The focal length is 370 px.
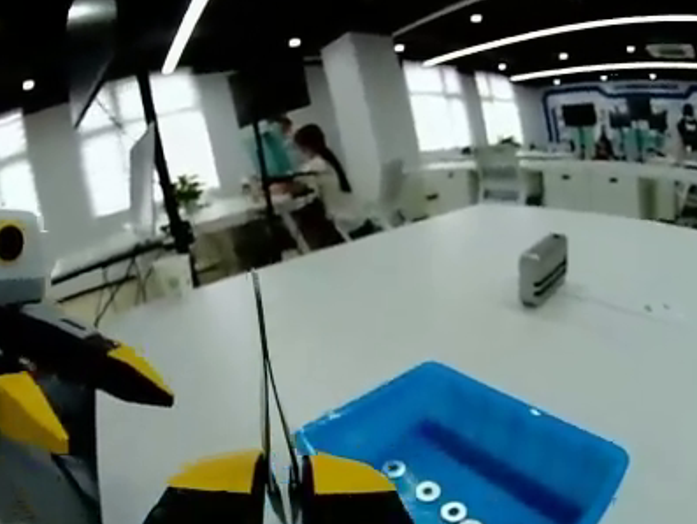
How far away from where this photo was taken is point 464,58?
538.7 centimetres

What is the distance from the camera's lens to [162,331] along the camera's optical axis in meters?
0.507

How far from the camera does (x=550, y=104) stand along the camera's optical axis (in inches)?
223.94

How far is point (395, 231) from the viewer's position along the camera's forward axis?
0.949m

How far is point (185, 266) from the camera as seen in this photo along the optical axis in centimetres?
62.9

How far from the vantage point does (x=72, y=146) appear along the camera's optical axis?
10.703ft

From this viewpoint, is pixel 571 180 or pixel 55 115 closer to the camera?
pixel 571 180

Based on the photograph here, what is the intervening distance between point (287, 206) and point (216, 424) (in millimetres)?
2019

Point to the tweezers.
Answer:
(265, 371)

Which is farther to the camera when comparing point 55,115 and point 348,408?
point 55,115

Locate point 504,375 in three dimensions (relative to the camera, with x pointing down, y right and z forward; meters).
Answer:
(0.102, 0.149, 0.314)

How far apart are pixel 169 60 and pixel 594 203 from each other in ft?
13.977

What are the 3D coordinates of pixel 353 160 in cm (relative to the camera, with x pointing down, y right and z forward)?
(-120.4, 8.7, 434.4)

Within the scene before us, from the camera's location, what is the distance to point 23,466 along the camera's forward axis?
5.84 inches

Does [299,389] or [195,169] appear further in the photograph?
[195,169]

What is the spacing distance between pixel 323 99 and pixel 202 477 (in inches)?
203.88

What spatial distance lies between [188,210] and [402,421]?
3.015 metres

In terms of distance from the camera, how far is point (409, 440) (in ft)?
0.814
